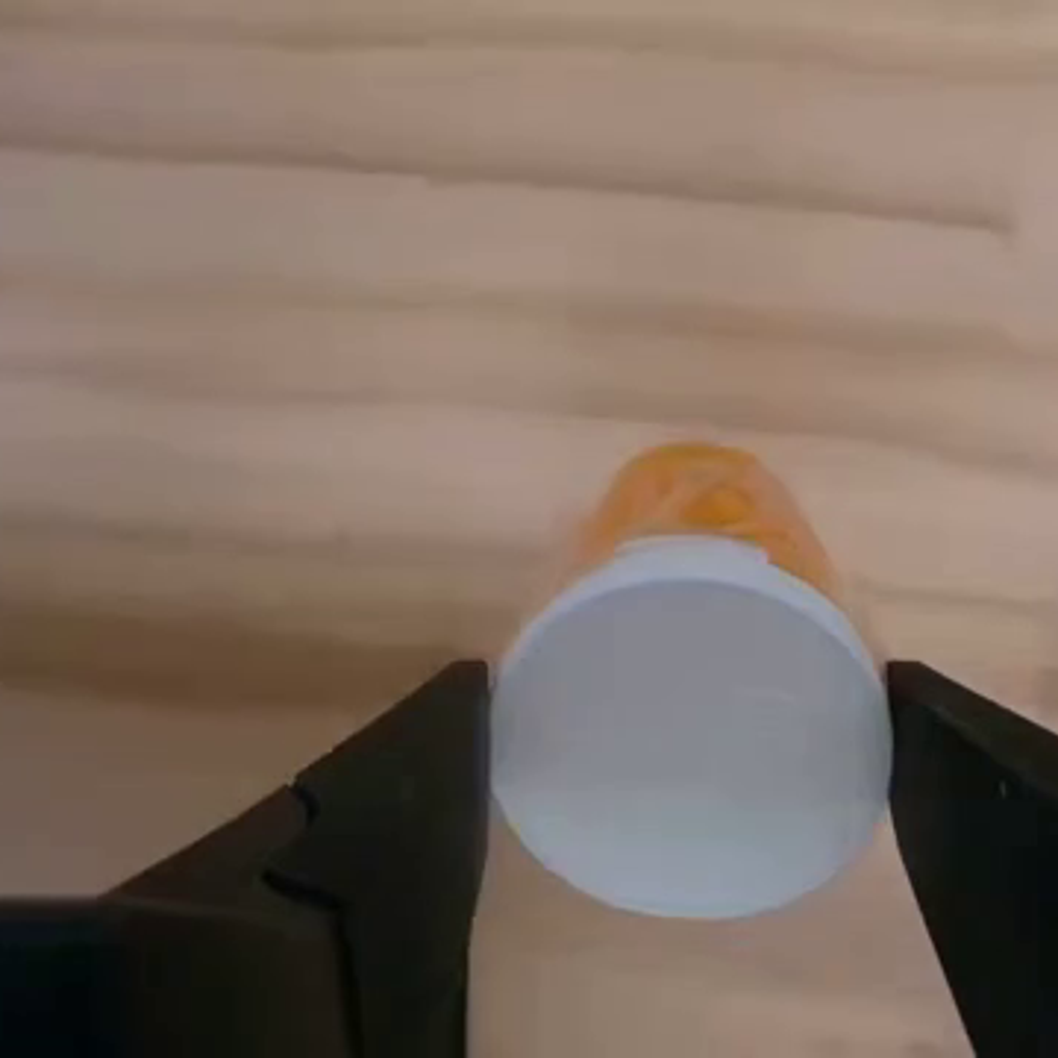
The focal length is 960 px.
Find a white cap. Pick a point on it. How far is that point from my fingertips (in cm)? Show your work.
Where the fingertips would meet: pixel (695, 699), depth ≈ 10.9 cm
White cap: pixel (686, 733), depth ≈ 10.7 cm
Ahead = object depth - fingertip depth = 10.7 - 10.9 = -0.2 cm
Right of the fingertips ≈ -0.1 cm
Down from the fingertips ≈ 0.3 cm
Distance = sqrt(ahead^2 + right^2 + down^2) = sqrt((-0.2)^2 + (-0.1)^2 + 0.3^2) = 0.4 cm
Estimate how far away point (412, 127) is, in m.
0.220
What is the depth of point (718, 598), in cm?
10.2
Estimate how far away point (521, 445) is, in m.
0.236
